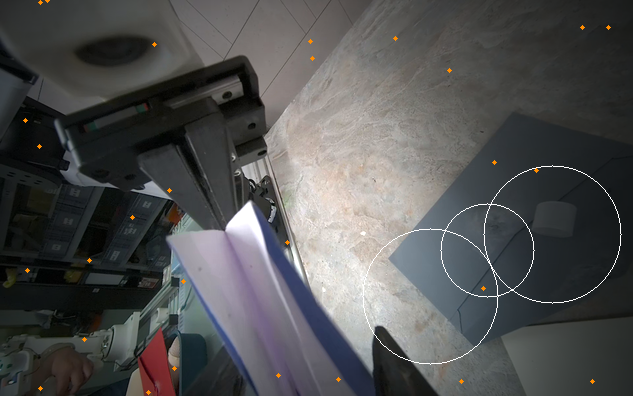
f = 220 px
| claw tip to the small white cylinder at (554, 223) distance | 28 centimetres |
